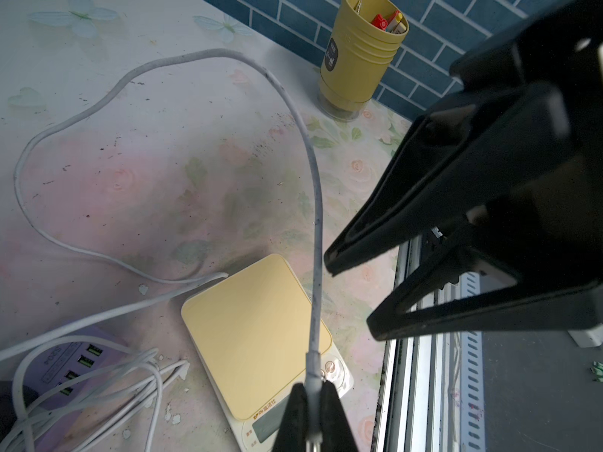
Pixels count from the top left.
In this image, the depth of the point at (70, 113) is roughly 35.3 cm.
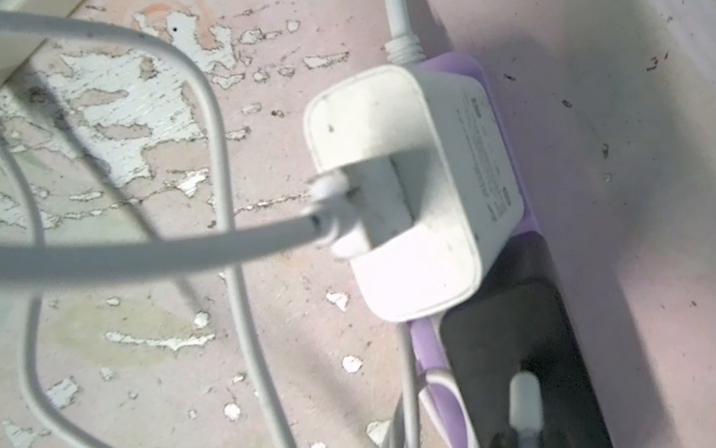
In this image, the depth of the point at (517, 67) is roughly 17.8 cm.
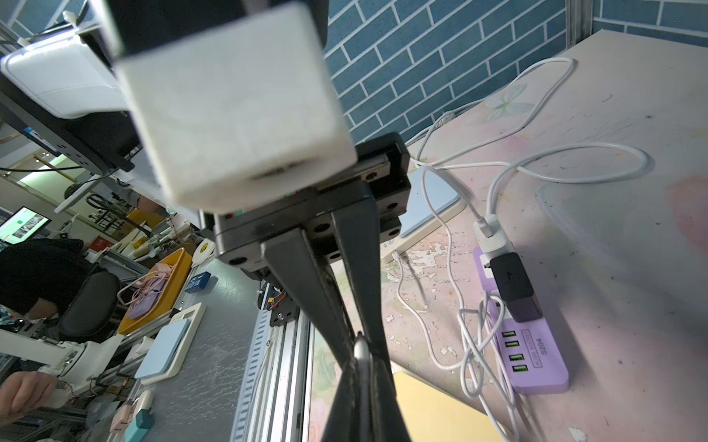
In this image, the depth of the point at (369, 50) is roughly 56.5 cm.
